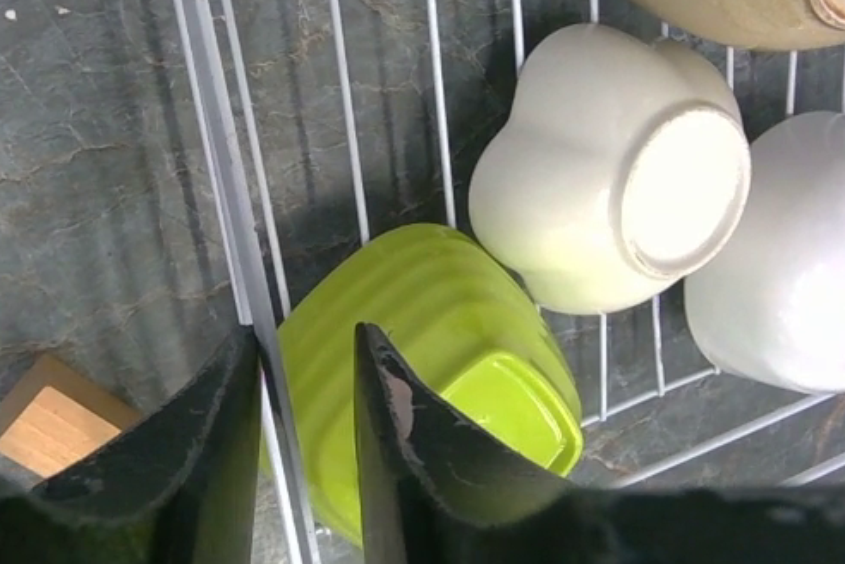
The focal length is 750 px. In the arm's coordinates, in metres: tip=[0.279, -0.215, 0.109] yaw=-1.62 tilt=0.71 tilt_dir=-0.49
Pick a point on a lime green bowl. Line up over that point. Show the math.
Lime green bowl: at (423, 286)
Where the gripper would land: (202, 237)
Gap right in the picture ≈ 0.052 m
Gap up in the picture ≈ -0.007 m
Picture right, in the arm's axes = (cos(yaw), sin(yaw)) = (cos(-1.62), sin(-1.62)) = (-0.049, -0.999)
Picture up, in the arm's axes = (-sin(yaw), cos(yaw)) = (0.999, -0.049)
Move = gap right × picture right + gap up × picture up = 0.052 × (-0.049, -0.999) + (-0.007) × (0.999, -0.049) = (-0.010, -0.052) m
New position = tip + move = (0.279, -0.215) + (-0.010, -0.052) = (0.269, -0.267) m
Length of the move = √((-0.010)² + (-0.052)²) = 0.053 m
Lined up before moving (within 0.02 m)? 0.053 ≥ 0.02, so no
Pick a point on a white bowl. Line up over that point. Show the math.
White bowl: at (832, 298)
Where the gripper would land: (202, 237)
Gap right in the picture ≈ 0.197 m
Gap up in the picture ≈ -0.023 m
Picture right, in the arm's axes = (cos(yaw), sin(yaw)) = (cos(-1.62), sin(-1.62)) = (-0.049, -0.999)
Picture up, in the arm's axes = (-sin(yaw), cos(yaw)) = (0.999, -0.049)
Move = gap right × picture right + gap up × picture up = 0.197 × (-0.049, -0.999) + (-0.023) × (0.999, -0.049) = (-0.033, -0.196) m
New position = tip + move = (0.279, -0.215) + (-0.033, -0.196) = (0.246, -0.411) m
Length of the move = √((-0.033)² + (-0.196)²) = 0.199 m
Lined up before moving (within 0.02 m)? 0.199 ≥ 0.02, so no
